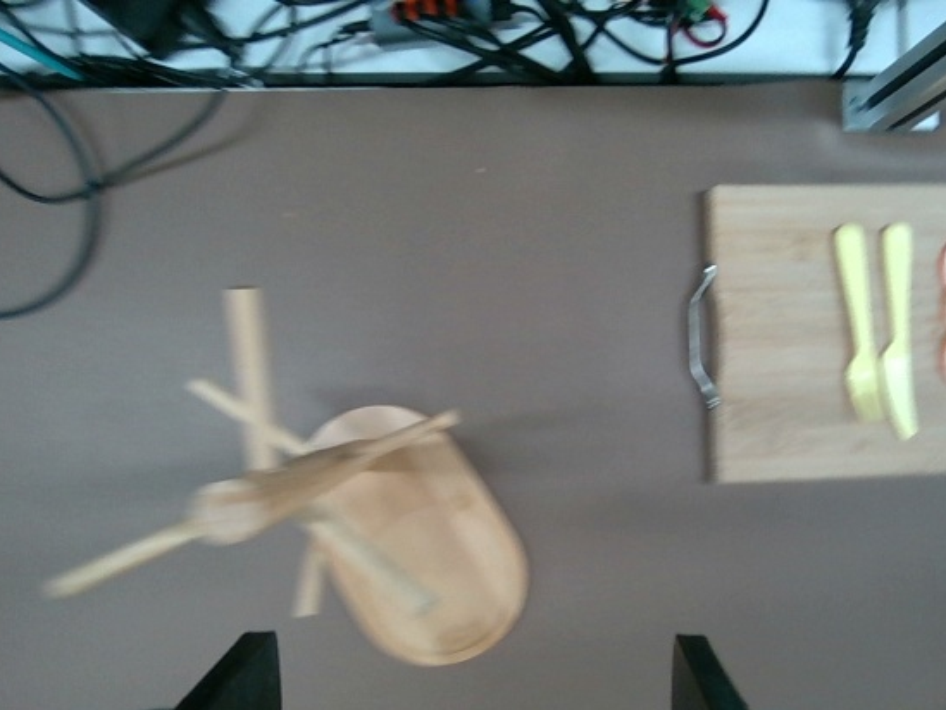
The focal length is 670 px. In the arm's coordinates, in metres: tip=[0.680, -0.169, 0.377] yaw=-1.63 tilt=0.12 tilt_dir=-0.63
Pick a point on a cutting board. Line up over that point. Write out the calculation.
Cutting board: pixel (784, 423)
Spot straight below the gripper: (475, 506)
Error right in the picture ~ 0.251 m
Error up in the picture ~ 0.063 m
Picture right, in the arm's axes = (cos(yaw), sin(yaw)) = (cos(-1.63), sin(-1.63)) = (-0.059, -0.998)
Picture up, in the arm's axes = (-sin(yaw), cos(yaw)) = (0.998, -0.059)
Move = error right * picture right + error up * picture up = 0.251 * (-0.059, -0.998) + 0.063 * (0.998, -0.059) = (0.048, -0.254) m
Goal = tip + move = (0.680, -0.169) + (0.048, -0.254) = (0.728, -0.423) m
Distance to move = sqrt(0.048**2 + (-0.254)**2) = 0.258 m
Lined up before moving (within 0.02 m)? 0.258 >= 0.02, so no
